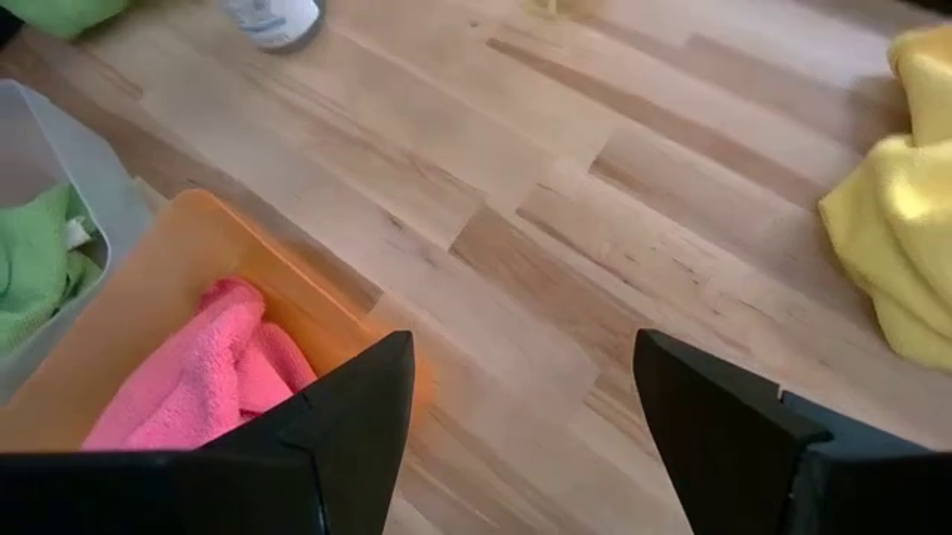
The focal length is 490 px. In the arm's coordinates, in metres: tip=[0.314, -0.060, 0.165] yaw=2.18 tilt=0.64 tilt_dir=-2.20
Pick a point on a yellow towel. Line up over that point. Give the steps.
Yellow towel: at (887, 208)
Where the gripper would land: (577, 374)
Gap right in the picture ~ 0.149 m
Gap up in the picture ~ 0.074 m
Picture right, in the arm's axes = (cos(yaw), sin(yaw)) = (cos(2.18), sin(2.18)) = (-0.572, 0.820)
Picture up, in the arm's axes = (-sin(yaw), cos(yaw)) = (-0.820, -0.572)
Move = gap right * picture right + gap up * picture up = 0.149 * (-0.572, 0.820) + 0.074 * (-0.820, -0.572) = (-0.146, 0.080) m
New position = tip + move = (0.314, -0.060) + (-0.146, 0.080) = (0.168, 0.020) m
Distance to move = sqrt((-0.146)**2 + 0.080**2) = 0.166 m
Already lined up (within 0.02 m)? 0.166 >= 0.02, so no
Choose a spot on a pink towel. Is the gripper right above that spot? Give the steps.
Pink towel: at (229, 366)
Where the gripper would land: (577, 374)
Gap right in the picture ~ -0.180 m
Gap up in the picture ~ 0.002 m
Picture right, in the arm's axes = (cos(yaw), sin(yaw)) = (cos(2.18), sin(2.18)) = (-0.572, 0.820)
Picture up, in the arm's axes = (-sin(yaw), cos(yaw)) = (-0.820, -0.572)
Move = gap right * picture right + gap up * picture up = -0.180 * (-0.572, 0.820) + 0.002 * (-0.820, -0.572) = (0.101, -0.149) m
New position = tip + move = (0.314, -0.060) + (0.101, -0.149) = (0.415, -0.209) m
Distance to move = sqrt(0.101**2 + (-0.149)**2) = 0.180 m
Lined up (within 0.02 m)? 0.180 >= 0.02, so no
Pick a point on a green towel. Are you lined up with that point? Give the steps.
Green towel: at (48, 272)
Where the gripper would land: (577, 374)
Gap right in the picture ~ -0.337 m
Gap up in the picture ~ 0.063 m
Picture right, in the arm's axes = (cos(yaw), sin(yaw)) = (cos(2.18), sin(2.18)) = (-0.572, 0.820)
Picture up, in the arm's axes = (-sin(yaw), cos(yaw)) = (-0.820, -0.572)
Move = gap right * picture right + gap up * picture up = -0.337 * (-0.572, 0.820) + 0.063 * (-0.820, -0.572) = (0.141, -0.312) m
New position = tip + move = (0.314, -0.060) + (0.141, -0.312) = (0.455, -0.372) m
Distance to move = sqrt(0.141**2 + (-0.312)**2) = 0.342 m
Lined up (within 0.02 m)? 0.342 >= 0.02, so no
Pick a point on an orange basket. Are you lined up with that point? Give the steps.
Orange basket: at (203, 245)
Where the gripper would land: (577, 374)
Gap right in the picture ~ -0.227 m
Gap up in the picture ~ 0.078 m
Picture right, in the arm's axes = (cos(yaw), sin(yaw)) = (cos(2.18), sin(2.18)) = (-0.572, 0.820)
Picture up, in the arm's axes = (-sin(yaw), cos(yaw)) = (-0.820, -0.572)
Move = gap right * picture right + gap up * picture up = -0.227 * (-0.572, 0.820) + 0.078 * (-0.820, -0.572) = (0.066, -0.231) m
New position = tip + move = (0.314, -0.060) + (0.066, -0.231) = (0.380, -0.291) m
Distance to move = sqrt(0.066**2 + (-0.231)**2) = 0.240 m
Lined up (within 0.02 m)? 0.240 >= 0.02, so no
